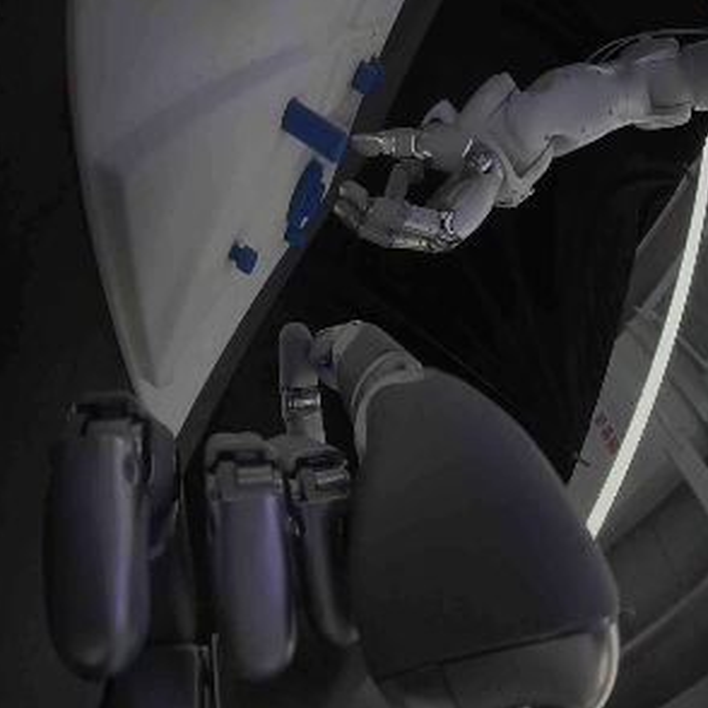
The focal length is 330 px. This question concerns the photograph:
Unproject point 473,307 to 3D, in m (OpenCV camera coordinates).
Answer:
(0.349, -0.116, 0.921)

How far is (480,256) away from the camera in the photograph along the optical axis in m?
0.889

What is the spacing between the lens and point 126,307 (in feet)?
0.356

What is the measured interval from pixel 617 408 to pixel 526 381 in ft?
6.048

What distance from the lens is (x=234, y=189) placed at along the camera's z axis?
15.0cm

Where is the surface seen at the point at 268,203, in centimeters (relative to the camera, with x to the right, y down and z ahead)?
(-6.2, -8.7, 22.5)

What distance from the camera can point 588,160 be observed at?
35.31 inches

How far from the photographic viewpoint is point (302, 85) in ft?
0.544

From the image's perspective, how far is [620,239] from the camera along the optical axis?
1043 mm

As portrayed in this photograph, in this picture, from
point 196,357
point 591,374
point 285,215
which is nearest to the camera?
point 196,357

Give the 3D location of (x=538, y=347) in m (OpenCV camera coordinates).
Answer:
(0.648, -0.030, 1.040)

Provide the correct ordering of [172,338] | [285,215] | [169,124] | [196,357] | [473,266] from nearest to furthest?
[169,124] < [172,338] < [196,357] < [285,215] < [473,266]

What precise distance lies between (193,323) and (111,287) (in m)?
0.063

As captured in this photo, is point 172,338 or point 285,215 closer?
point 172,338

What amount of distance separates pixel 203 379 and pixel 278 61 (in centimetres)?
20.8

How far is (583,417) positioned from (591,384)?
13.0cm

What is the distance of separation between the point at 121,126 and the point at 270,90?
7.6 centimetres

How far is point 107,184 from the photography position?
0.076m

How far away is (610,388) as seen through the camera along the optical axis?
2147 millimetres

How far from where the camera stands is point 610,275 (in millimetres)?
1082

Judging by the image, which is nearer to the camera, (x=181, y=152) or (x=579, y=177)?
(x=181, y=152)

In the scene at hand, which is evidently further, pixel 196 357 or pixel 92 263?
pixel 196 357

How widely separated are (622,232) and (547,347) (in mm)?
562
